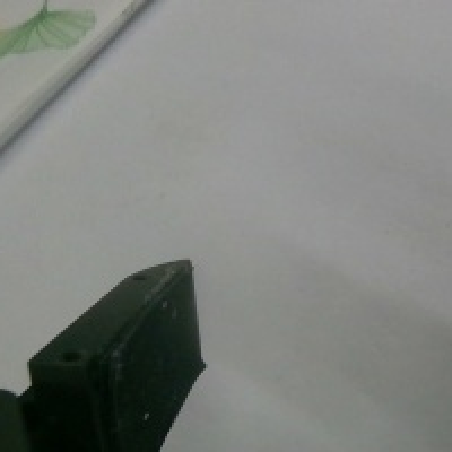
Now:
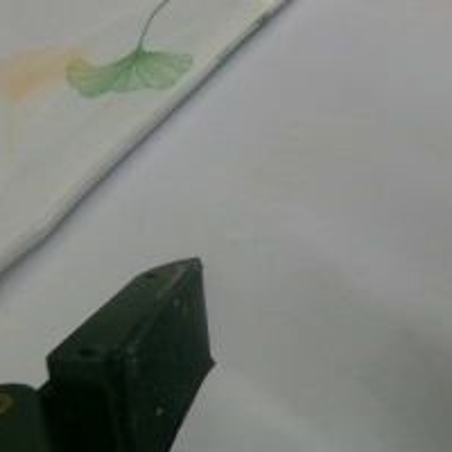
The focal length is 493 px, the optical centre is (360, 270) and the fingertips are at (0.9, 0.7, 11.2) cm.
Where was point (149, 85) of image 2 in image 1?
[50, 45]
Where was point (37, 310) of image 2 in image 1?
out of view
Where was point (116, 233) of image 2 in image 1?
[20, 197]
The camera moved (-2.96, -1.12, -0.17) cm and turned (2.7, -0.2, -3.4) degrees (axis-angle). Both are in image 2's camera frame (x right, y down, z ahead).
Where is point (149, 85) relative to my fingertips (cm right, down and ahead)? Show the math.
In image 1: (50, 45)
Lens distortion: small
Corrected for the turn = (50, 45) rotated by (-2.7, 0.2, 3.4) degrees = (72, 56)
Shift in x = 72 - 149 = -77 px
Pixels from centre = 72 - 360 = -288 px
Depth = (focal length × move right - pixels from centre × move ahead) / shift = (493 × (-2.96) - (-288) × (-0.17)) / (-77) = (-1459.28 - 48.96) / (-77) = -1508.24 / (-77) = 19.6 cm
Right of the camera = (x - centre x) × depth / focal length = (149 - 360) × 19.6 / 493 = -8.4 cm
Down from the camera = (y - centre y) × depth / focal length = (85 - 270) × 19.6 / 493 = -7.4 cm
From the fingertips = (right, down, depth) - fingertips = (-8.4, -7.4, 19.6) - (0.9, 0.7, 11.2) = (-9.3, -8.1, 8.4) cm
Between the fingers? no
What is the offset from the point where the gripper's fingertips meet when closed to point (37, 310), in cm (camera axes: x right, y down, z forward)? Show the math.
In image 1: out of view, so can't triangulate
Depth ≈ 15.7 cm
Right of the camera = (x - centre x) × depth / focal length = (37 - 360) × 15.7 / 493 = -10.3 cm
Down from the camera = (y - centre y) × depth / focal length = (310 - 270) × 15.7 / 493 = 1.3 cm
From the fingertips = (right, down, depth) - fingertips = (-10.3, 1.3, 15.7) - (0.9, 0.7, 11.2) = (-11.2, 0.6, 4.5) cm
Between the fingers? no
